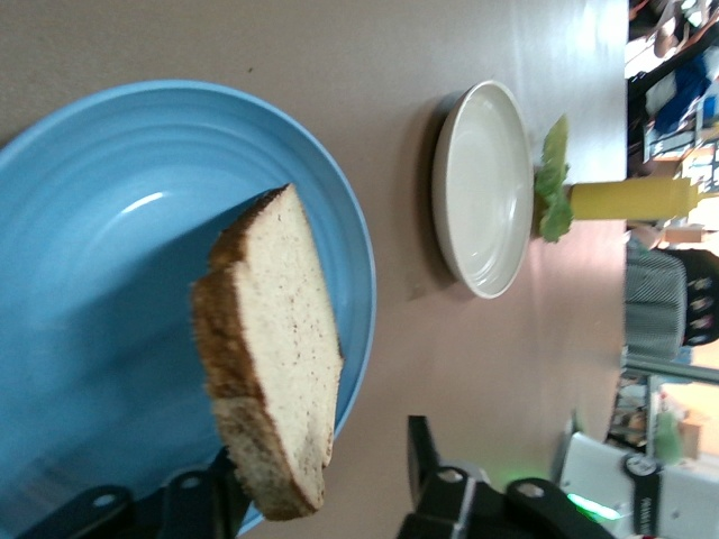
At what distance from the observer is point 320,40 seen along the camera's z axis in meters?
0.261

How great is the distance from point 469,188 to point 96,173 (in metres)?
0.329

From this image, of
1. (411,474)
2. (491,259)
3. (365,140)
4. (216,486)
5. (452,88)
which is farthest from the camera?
(491,259)

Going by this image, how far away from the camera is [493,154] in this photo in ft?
1.491

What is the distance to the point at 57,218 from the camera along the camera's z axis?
158 millimetres

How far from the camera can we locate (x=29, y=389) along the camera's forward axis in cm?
15.1

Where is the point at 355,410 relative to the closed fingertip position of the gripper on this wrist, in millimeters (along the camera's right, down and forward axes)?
(5, 35, 145)

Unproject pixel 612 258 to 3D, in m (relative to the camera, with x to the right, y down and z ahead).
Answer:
(0.647, -0.040, 1.121)

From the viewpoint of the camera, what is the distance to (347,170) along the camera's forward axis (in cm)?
28.7

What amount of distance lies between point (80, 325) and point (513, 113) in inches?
16.91

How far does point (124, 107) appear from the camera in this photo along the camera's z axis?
0.521ft

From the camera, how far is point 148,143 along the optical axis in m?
0.178

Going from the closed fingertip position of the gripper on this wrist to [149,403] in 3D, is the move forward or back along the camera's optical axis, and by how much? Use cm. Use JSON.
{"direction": "forward", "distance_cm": 2.2}

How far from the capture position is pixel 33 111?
0.509ft

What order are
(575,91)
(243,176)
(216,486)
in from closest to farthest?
(216,486) → (243,176) → (575,91)

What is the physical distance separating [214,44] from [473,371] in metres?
0.384

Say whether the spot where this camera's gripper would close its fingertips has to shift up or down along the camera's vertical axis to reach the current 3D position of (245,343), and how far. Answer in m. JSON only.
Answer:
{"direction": "up", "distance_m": 0.047}

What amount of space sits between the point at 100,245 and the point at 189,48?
99mm

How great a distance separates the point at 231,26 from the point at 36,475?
209mm

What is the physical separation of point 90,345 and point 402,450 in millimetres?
267

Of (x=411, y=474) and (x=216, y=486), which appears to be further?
(x=411, y=474)

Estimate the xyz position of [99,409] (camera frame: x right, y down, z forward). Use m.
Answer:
(-0.104, 0.053, 0.170)

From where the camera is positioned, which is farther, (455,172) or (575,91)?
(575,91)

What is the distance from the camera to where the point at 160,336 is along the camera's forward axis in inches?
7.44

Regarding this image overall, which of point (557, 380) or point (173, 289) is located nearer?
point (173, 289)

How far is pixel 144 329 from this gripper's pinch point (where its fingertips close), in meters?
0.093

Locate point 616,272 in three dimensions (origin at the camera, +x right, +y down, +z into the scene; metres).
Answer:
(0.690, -0.005, 1.179)
